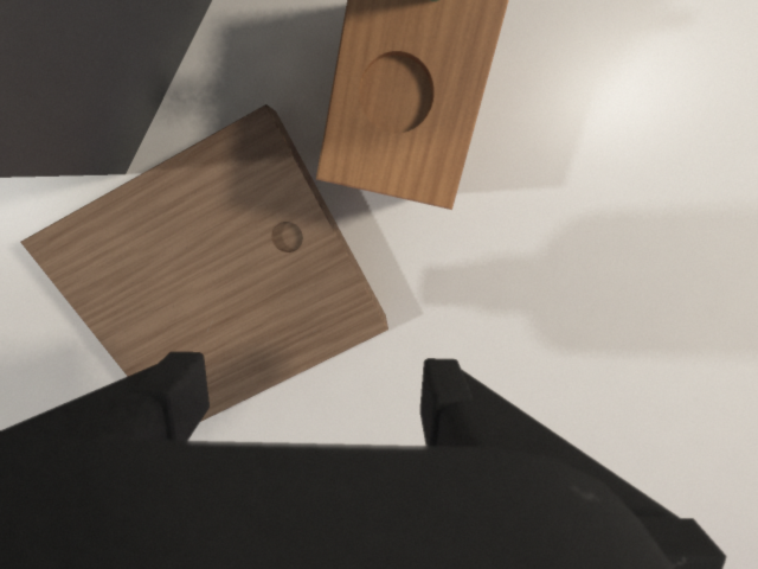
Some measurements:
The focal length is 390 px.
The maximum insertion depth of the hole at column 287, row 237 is 0.3 cm.
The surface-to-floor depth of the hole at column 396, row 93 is 0.4 cm.
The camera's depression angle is 73 degrees.
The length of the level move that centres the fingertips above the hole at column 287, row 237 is 3.1 cm.
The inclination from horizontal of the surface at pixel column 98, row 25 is 90 degrees.
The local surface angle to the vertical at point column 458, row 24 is 90 degrees.
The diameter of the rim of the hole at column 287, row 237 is 1.1 cm.
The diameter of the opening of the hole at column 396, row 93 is 1.9 cm.
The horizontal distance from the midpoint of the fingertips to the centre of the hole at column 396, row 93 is 7.2 cm.
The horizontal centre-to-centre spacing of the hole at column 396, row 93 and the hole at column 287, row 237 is 5.5 cm.
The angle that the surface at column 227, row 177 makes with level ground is 0 degrees.
